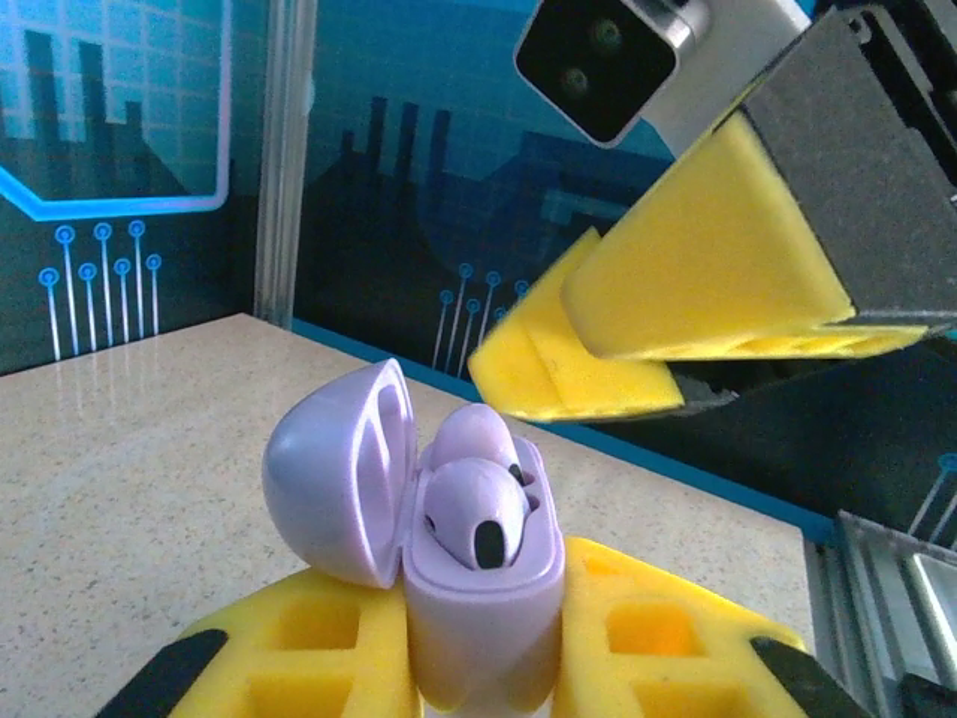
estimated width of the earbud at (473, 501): 13 millimetres
